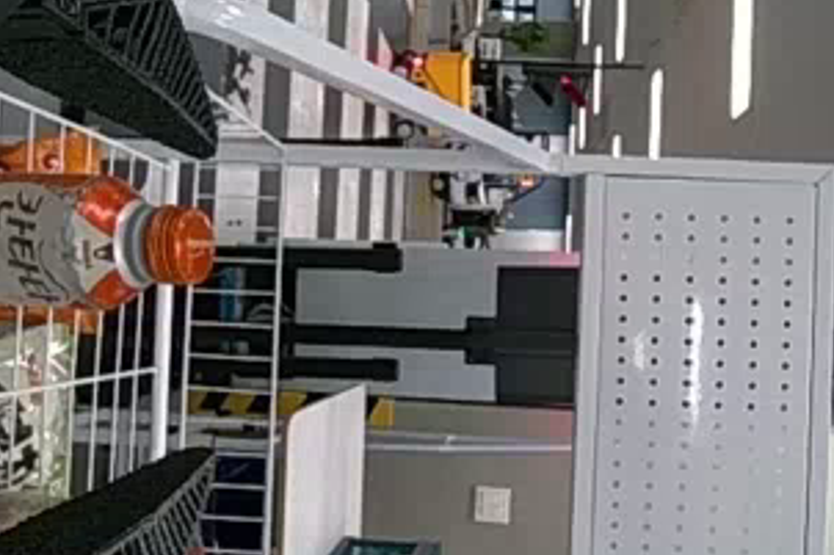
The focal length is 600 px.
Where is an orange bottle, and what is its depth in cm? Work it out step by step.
Location: (62, 241)
Edge pixels: (82, 178), (82, 307)
Span in the image = 307 − 178 = 129 px
Real span ≈ 6.0 cm
Depth = focal length × real span / span in the image = 600 × 6.0 / 129 = 27.9 cm
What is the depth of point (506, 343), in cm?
136.4
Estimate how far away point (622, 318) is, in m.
0.46
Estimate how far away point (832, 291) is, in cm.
45.1
